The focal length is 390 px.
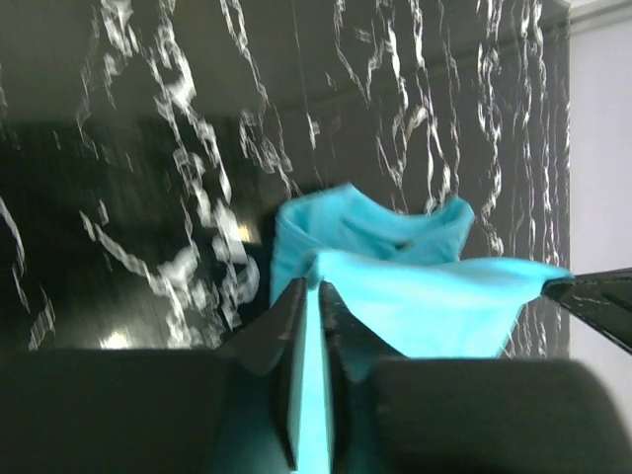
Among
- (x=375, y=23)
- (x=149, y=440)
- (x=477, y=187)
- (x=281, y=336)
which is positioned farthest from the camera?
(x=477, y=187)

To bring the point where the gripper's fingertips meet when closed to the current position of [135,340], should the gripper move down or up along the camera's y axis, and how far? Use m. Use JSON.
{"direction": "down", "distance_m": 0.026}

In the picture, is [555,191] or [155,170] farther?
[555,191]

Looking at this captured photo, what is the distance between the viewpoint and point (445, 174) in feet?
1.116

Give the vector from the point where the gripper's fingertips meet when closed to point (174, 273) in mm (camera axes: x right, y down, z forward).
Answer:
(-67, -4, 35)

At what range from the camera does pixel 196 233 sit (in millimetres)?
190

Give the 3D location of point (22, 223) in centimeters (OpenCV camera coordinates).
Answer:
(-11.1, -0.6, 14.3)

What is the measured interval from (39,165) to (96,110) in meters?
0.031

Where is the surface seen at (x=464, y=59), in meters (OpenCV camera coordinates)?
(0.134, -0.165, 0.348)

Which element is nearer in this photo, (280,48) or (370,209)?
(280,48)

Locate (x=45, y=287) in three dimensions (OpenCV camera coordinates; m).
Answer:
(-0.107, 0.019, 0.150)

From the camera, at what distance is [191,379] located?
39mm

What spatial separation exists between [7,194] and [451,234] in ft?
0.938

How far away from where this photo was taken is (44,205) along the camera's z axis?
5.81 inches

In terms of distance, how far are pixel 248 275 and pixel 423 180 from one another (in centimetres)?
17.8

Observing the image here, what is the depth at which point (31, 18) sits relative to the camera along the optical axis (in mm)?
141

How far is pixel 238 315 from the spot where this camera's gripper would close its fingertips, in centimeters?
7.6

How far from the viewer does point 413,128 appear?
0.303m

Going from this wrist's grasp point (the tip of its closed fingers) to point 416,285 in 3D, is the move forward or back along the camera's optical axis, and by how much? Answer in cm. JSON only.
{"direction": "forward", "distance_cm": 5.3}

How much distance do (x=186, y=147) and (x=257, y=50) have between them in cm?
6.9

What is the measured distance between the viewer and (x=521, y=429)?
0.030 m

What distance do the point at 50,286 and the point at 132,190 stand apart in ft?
0.166

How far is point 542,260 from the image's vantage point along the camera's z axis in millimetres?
524

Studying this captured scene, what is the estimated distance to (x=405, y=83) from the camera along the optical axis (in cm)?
29.3

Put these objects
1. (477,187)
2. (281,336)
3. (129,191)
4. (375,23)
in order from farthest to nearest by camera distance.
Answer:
(477,187) > (375,23) > (129,191) > (281,336)

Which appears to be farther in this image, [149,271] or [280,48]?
[280,48]

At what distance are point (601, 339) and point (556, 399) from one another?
2.546 ft
